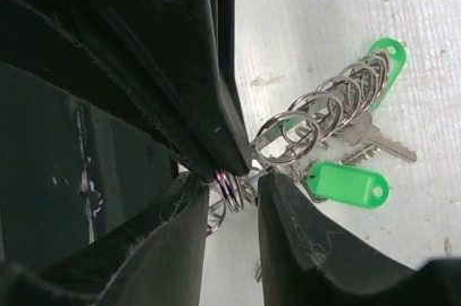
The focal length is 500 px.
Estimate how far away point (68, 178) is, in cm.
34.0
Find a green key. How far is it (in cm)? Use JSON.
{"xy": [342, 184], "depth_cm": 29.3}
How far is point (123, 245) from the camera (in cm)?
8.8
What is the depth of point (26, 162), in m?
0.348
